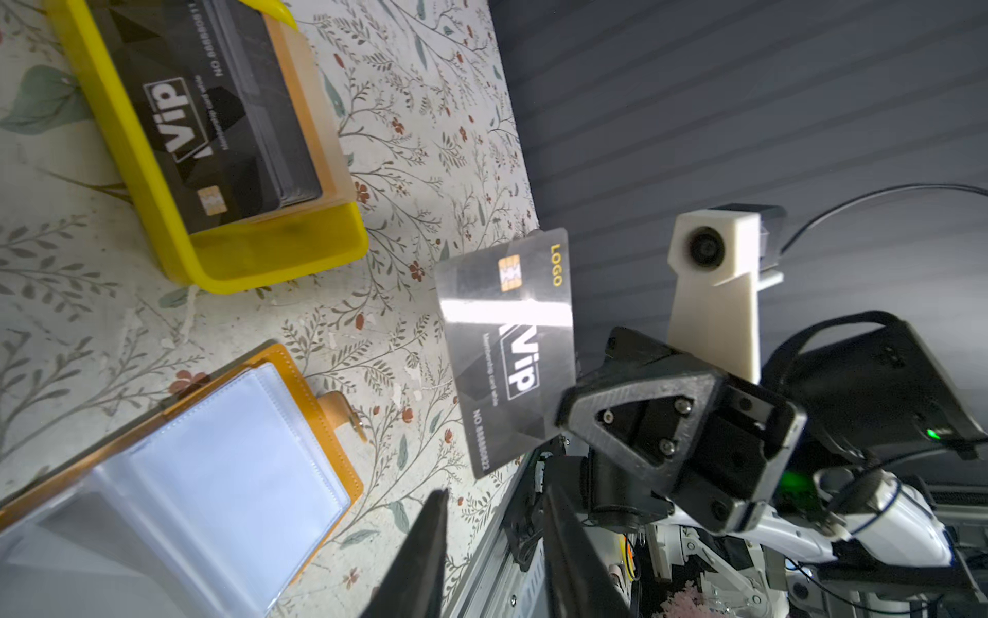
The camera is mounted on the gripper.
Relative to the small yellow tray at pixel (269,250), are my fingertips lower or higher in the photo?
In the photo, the fingertips appear lower than the small yellow tray at pixel (269,250).
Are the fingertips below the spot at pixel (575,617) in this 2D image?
No.
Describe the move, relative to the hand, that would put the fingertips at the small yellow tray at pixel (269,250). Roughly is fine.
Approximately 13 cm left, 3 cm up and 13 cm forward.
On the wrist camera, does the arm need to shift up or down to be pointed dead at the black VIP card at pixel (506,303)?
Up, in its own frame.
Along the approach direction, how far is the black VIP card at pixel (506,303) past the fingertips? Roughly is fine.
Still 5 cm.
